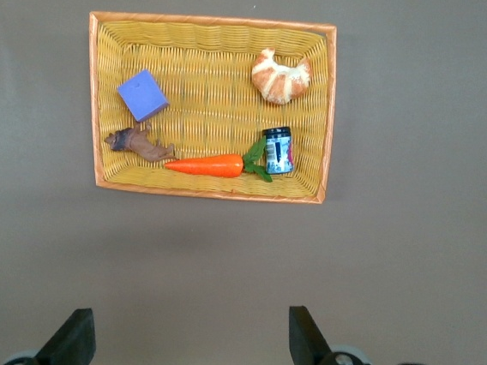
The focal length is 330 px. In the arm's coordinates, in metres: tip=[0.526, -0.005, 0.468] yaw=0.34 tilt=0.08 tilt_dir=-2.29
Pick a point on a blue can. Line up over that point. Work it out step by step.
Blue can: at (278, 136)
Spot straight below the gripper: (223, 188)
Offset right in the image ≈ 0.093 m
Offset up in the image ≈ 0.088 m
Image right, in the arm's axes = (cos(yaw), sin(yaw)) = (cos(0.34), sin(0.34)) = (0.943, 0.333)
Image up, in the arm's axes = (-sin(yaw), cos(yaw)) = (-0.333, 0.943)
Move = offset right × image right + offset up × image up = 0.093 × (0.943, 0.333) + 0.088 × (-0.333, 0.943) = (0.058, 0.114) m
New position = tip + move = (0.526, -0.005) + (0.058, 0.114) = (0.584, 0.109) m
Length of the move = √(0.058² + 0.114²) = 0.128 m
Lined up before moving (within 0.02 m)? 0.128 ≥ 0.02, so no
